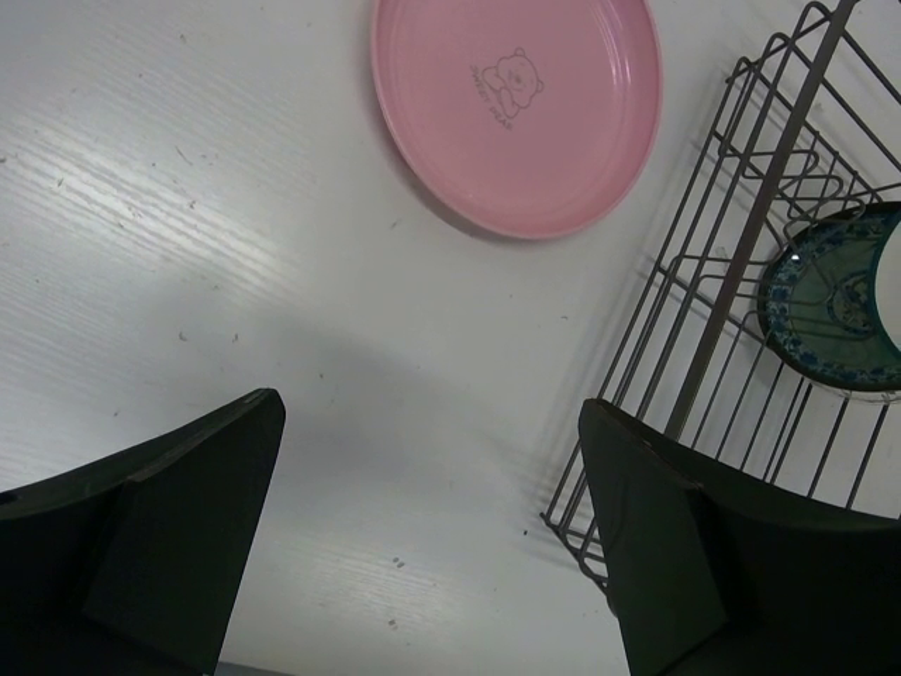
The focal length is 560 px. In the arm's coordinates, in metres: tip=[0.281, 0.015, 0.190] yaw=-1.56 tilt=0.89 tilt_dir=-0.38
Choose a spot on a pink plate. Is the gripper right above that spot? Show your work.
Pink plate: at (521, 104)
Spot straight below the gripper: (306, 349)
Gap right in the picture ≈ 0.134 m
Gap up in the picture ≈ 0.151 m
Picture right, in the arm's axes = (cos(yaw), sin(yaw)) = (cos(-1.56), sin(-1.56)) = (0.011, -1.000)
Picture up, in the arm's axes = (-sin(yaw), cos(yaw)) = (1.000, 0.011)
Move = gap right · picture right + gap up · picture up = 0.134 · (0.011, -1.000) + 0.151 · (1.000, 0.011) = (0.152, -0.132) m
Goal = tip + move = (0.281, 0.015) + (0.152, -0.132) = (0.433, -0.117) m
Distance to move = √(0.152² + (-0.132)²) = 0.201 m
Lined up (within 0.02 m)? 0.201 ≥ 0.02, so no
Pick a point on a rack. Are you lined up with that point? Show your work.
Rack: at (780, 169)
Spot straight below the gripper: (306, 349)
Gap right in the picture ≈ 0.232 m
Gap up in the picture ≈ 0.100 m
Picture right, in the arm's axes = (cos(yaw), sin(yaw)) = (cos(-1.56), sin(-1.56)) = (0.011, -1.000)
Picture up, in the arm's axes = (-sin(yaw), cos(yaw)) = (1.000, 0.011)
Move = gap right · picture right + gap up · picture up = 0.232 · (0.011, -1.000) + 0.100 · (1.000, 0.011) = (0.103, -0.231) m
Goal = tip + move = (0.281, 0.015) + (0.103, -0.231) = (0.384, -0.216) m
Distance to move = √(0.103² + (-0.231)²) = 0.253 m
Lined up (within 0.02 m)? 0.253 ≥ 0.02, so no
